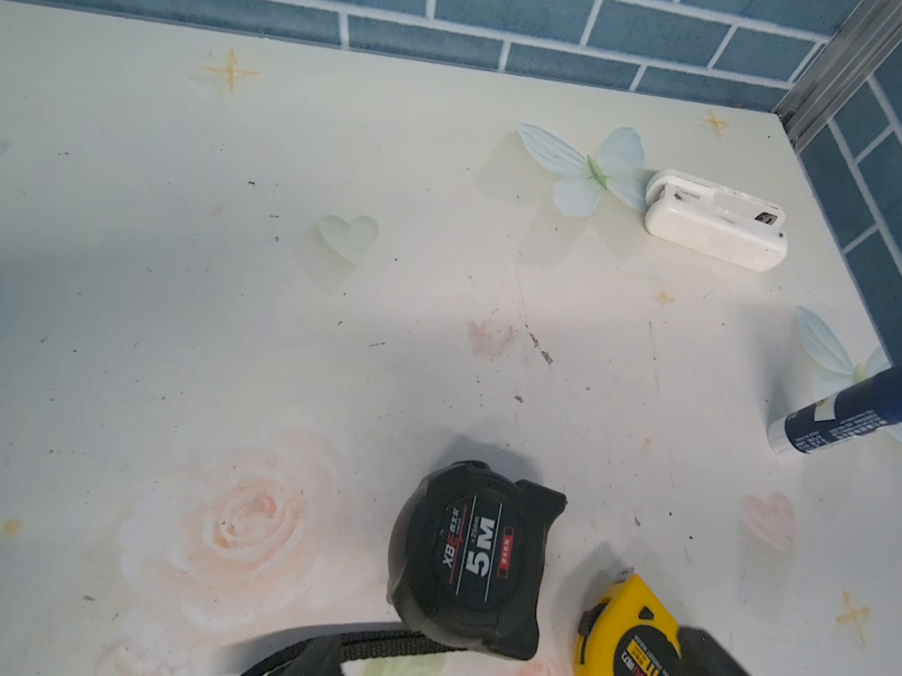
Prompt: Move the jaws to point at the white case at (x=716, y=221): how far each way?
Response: right: 14.9 cm and up: 4.3 cm

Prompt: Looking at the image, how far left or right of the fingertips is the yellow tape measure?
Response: right: 5.3 cm

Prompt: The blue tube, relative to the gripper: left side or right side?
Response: right

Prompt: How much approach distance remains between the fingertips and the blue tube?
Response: 14.7 cm

